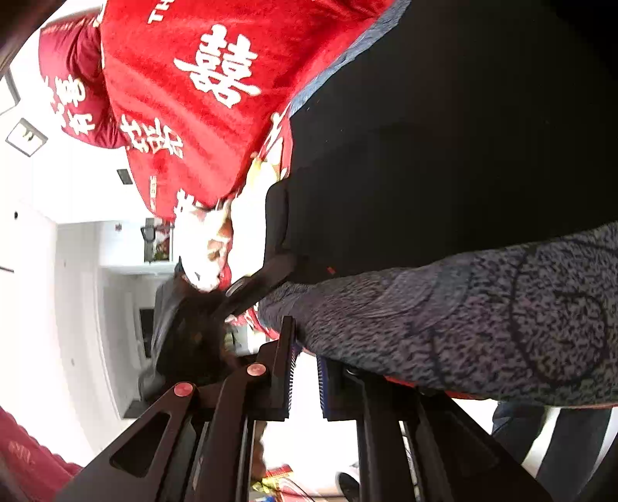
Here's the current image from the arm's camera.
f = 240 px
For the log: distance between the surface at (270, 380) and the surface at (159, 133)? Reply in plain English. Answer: That's roughly 32.4 in.
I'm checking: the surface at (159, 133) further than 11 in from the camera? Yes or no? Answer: yes
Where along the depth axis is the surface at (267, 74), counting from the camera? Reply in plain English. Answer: About 13.9 in.
